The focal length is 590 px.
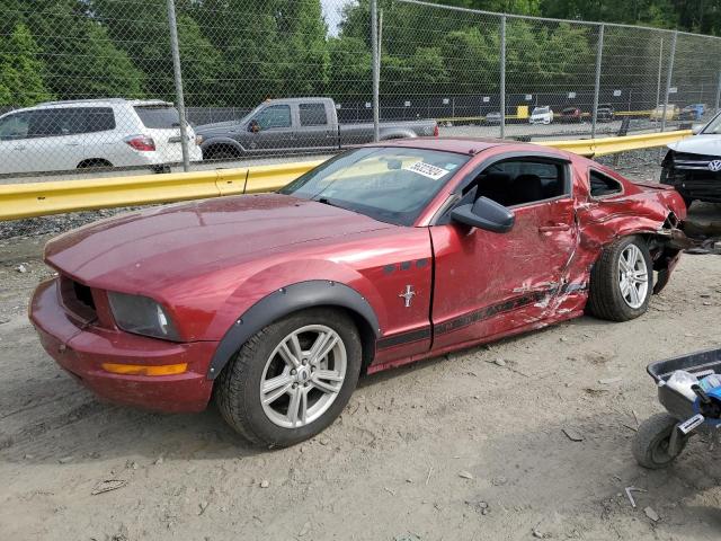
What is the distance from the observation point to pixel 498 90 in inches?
400

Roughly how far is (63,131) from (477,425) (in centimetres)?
885

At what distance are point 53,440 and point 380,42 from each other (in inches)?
256

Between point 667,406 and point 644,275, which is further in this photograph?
point 644,275

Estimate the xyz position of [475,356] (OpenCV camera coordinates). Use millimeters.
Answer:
(780, 582, 3994)

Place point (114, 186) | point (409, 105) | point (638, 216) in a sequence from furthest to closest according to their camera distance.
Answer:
point (409, 105), point (114, 186), point (638, 216)

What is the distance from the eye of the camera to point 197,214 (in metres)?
3.43

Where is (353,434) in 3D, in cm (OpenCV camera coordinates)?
(-4, 85, 305)

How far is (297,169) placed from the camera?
746 centimetres

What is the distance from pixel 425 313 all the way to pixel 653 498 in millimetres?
1384

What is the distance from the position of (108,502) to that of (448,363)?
2.18 metres

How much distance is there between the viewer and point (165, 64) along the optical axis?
6820 mm

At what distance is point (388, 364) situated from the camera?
10.8ft

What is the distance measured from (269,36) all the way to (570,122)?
298 inches

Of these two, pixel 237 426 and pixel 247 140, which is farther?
pixel 247 140

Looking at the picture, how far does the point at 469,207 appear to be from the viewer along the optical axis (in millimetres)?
3416

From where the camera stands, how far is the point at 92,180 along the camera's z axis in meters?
6.21

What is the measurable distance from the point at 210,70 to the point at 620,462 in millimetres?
6421

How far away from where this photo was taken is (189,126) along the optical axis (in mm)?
8391

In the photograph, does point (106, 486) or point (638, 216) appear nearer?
point (106, 486)

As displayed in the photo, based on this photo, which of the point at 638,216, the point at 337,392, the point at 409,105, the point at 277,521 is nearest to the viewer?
the point at 277,521

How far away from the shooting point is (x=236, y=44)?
722 cm

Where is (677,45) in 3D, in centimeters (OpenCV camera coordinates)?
(724, -513, 1348)
